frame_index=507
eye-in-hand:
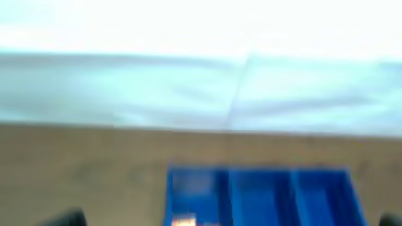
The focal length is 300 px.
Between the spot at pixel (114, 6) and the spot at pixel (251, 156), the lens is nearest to the spot at pixel (114, 6).
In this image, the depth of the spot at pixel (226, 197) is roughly forty-five centimetres.
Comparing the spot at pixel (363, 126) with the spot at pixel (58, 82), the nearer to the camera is the spot at pixel (58, 82).
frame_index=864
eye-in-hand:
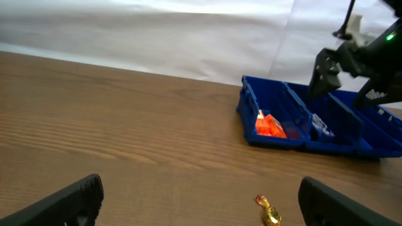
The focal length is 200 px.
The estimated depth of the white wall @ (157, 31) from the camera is fifty-four centimetres.
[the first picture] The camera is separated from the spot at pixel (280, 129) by fifty-eight centimetres.
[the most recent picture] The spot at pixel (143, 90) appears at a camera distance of fifty-one centimetres.
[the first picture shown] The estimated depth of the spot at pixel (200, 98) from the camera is fifty centimetres.
